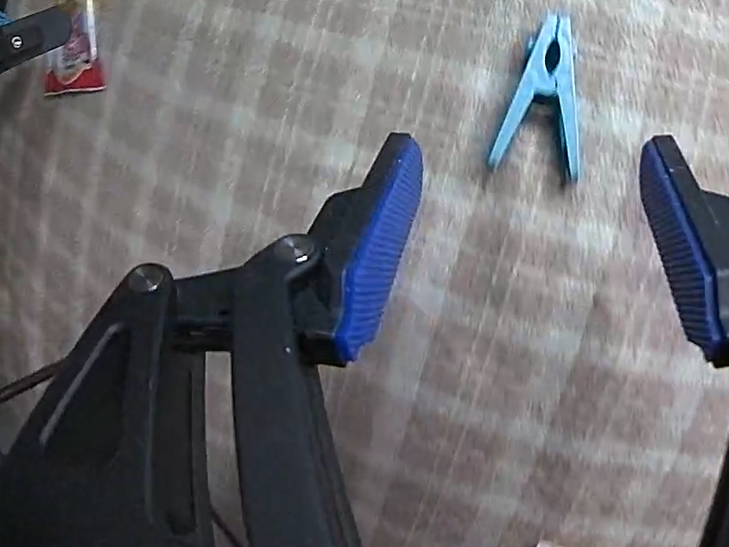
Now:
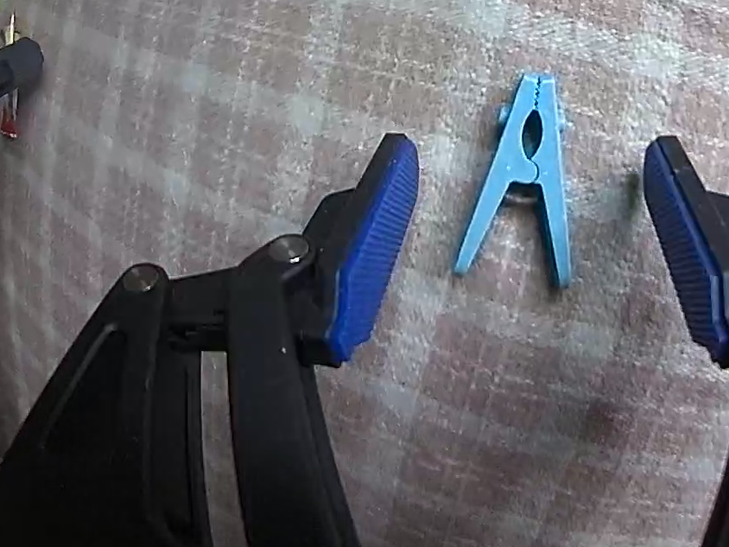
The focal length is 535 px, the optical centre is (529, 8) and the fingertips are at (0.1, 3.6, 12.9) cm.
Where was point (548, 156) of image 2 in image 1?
[564, 72]
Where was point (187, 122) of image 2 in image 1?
[258, 63]
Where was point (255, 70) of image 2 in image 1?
[326, 19]
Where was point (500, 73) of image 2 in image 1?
[528, 19]
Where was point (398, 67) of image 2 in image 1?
[448, 15]
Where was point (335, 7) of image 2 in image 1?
out of view
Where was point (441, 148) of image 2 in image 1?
[479, 76]
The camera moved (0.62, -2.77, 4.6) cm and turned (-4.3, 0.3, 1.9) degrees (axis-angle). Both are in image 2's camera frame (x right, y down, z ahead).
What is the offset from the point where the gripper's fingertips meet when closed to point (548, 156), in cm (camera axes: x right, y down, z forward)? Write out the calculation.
Match in image 1: (564, 72)
Lens distortion: small
Corrected for the turn = (564, 72) rotated by (4.3, -0.3, -1.9) degrees = (562, 30)
Shift in y = 30 − 156 = -126 px
Pixels from centre = 30 − 8 = 22 px
Depth = (focal length × move down − pixels from centre × move ahead) ÷ shift = (535 × (-2.77) − 22 × 4.6) ÷ (-126) = (-1481.95 − 101.2) ÷ (-126) = -1583.15 ÷ (-126) = 12.6 cm
Right of the camera ≈ 0.5 cm
Down from the camera ≈ 3.6 cm
From the fingertips = (right, down, depth) − fingertips = (0.5, 3.6, 12.6) − (0.1, 3.6, 12.9) = (0.4, 0.0, -0.3) cm
Would closing now pinch that exact spot? yes
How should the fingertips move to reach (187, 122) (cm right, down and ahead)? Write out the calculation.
Match in image 1: (258, 63)
Lens distortion: too large to triangulate
Depth by eye ≈ 15.4 cm
Right of the camera ≈ -11.8 cm
Down from the camera ≈ 3.9 cm
From the fingertips = (right, down, depth) − fingertips = (-11.8, 3.9, 15.4) − (0.1, 3.6, 12.9) = (-11.9, 0.3, 2.5) cm
Would closing now pinch that exact spot? no
